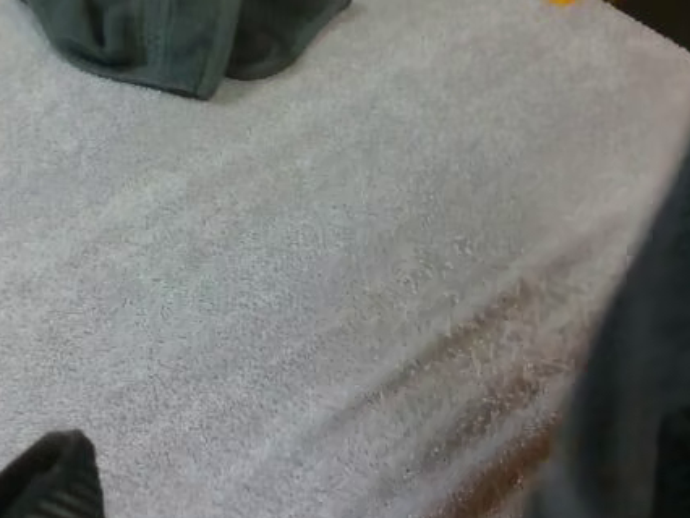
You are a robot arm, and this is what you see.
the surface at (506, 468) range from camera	18 in.
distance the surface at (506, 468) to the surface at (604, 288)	5 in.
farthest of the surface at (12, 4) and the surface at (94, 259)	The surface at (12, 4).
